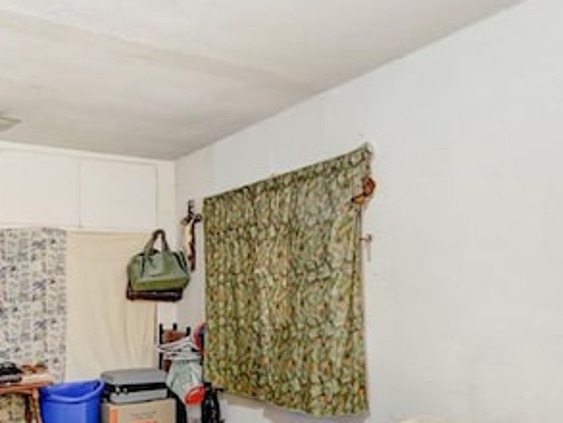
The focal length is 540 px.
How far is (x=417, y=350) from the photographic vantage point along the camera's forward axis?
8.40ft

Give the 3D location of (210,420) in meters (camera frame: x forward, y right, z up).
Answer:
(3.66, -0.51, -1.49)

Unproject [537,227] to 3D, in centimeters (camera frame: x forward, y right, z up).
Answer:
(222, 95, -8)

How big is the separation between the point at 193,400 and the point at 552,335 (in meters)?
2.35

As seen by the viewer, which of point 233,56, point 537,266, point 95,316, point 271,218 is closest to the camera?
point 537,266

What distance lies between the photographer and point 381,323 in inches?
108

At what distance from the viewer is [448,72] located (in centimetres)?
260

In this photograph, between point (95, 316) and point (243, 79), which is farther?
point (95, 316)

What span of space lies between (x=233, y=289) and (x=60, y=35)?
1.94 meters

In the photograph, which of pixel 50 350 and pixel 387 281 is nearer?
pixel 387 281

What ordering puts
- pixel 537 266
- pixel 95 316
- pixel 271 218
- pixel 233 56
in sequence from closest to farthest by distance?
pixel 537 266
pixel 233 56
pixel 271 218
pixel 95 316

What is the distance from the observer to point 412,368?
257 cm

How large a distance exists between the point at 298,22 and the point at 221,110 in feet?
3.81

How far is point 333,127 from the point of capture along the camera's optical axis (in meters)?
3.14

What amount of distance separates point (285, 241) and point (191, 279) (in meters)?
1.30

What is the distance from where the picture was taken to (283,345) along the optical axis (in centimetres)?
317

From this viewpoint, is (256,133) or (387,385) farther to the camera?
(256,133)

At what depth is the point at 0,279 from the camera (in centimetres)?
362

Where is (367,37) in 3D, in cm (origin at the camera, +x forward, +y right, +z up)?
(255, 35, 74)

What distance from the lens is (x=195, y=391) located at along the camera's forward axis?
3.63 metres

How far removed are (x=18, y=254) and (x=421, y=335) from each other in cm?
284

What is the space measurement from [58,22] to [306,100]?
5.07 ft

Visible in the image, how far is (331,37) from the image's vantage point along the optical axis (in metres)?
2.52
